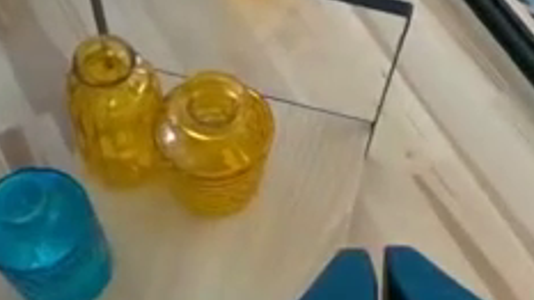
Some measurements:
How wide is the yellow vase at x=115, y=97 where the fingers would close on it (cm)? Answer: The yellow vase at x=115, y=97: about 5.2 cm.
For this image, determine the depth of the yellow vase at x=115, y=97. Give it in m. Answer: Close to 0.429 m.
